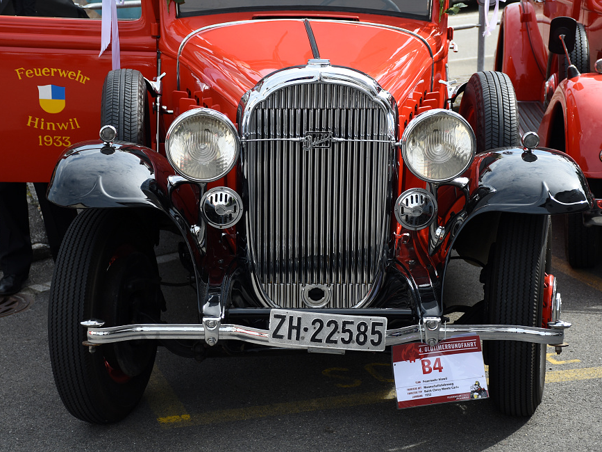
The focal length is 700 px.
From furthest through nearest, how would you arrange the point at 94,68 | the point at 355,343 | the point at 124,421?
the point at 94,68 > the point at 124,421 > the point at 355,343

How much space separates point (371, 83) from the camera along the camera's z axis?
2.63 metres

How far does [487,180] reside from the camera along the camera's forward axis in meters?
2.62

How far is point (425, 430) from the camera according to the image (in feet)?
9.08

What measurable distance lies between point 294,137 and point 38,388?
5.50 feet

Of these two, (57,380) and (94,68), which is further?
(94,68)

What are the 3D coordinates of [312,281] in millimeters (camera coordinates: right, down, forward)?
(46, 214, 2715)

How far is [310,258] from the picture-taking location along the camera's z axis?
2690mm

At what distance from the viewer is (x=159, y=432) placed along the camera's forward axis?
110 inches

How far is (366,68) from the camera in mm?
3006

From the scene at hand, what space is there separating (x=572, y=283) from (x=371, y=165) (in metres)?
2.24

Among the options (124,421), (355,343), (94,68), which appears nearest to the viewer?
(355,343)

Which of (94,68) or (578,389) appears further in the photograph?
(94,68)

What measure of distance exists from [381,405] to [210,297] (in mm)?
913

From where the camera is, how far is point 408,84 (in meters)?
3.11

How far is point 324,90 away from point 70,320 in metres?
1.27

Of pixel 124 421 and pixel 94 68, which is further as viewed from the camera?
pixel 94 68

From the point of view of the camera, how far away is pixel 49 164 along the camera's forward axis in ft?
13.3

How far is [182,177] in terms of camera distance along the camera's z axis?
8.67ft

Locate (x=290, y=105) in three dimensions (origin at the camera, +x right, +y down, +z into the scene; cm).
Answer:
(-4, -44, 258)

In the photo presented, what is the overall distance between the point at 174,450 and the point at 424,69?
6.66ft

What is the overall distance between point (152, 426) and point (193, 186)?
997 millimetres

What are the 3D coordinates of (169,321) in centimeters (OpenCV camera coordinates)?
(-75, 54, 396)
